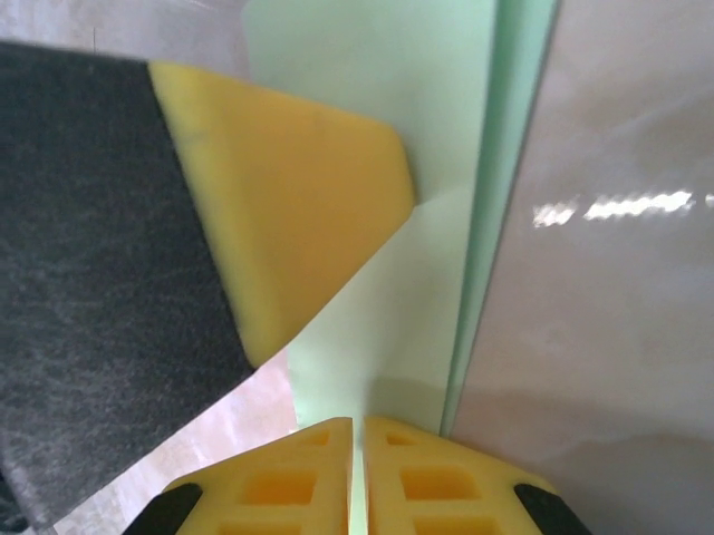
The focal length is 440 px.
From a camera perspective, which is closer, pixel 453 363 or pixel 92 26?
pixel 453 363

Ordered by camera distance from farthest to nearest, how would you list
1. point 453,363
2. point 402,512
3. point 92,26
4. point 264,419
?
point 92,26 → point 264,419 → point 453,363 → point 402,512

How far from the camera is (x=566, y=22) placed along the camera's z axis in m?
0.059

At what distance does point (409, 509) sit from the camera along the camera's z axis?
0.189 feet

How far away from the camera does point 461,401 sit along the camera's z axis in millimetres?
80

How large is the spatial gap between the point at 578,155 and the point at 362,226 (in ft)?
0.104

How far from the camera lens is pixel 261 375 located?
124 millimetres

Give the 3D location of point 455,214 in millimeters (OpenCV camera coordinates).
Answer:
(17, -10, 74)

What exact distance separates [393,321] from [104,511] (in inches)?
11.44

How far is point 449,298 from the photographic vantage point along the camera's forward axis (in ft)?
0.256

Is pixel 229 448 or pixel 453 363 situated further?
pixel 229 448

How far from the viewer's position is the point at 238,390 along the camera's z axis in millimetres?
134

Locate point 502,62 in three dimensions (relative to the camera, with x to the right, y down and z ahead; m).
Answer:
(0.022, -0.031, 0.065)

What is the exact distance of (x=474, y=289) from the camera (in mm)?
74

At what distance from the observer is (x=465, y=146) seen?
0.234 feet

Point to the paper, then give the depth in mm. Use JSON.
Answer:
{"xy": [446, 167], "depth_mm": 74}

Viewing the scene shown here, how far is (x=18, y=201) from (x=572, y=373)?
7.0 centimetres
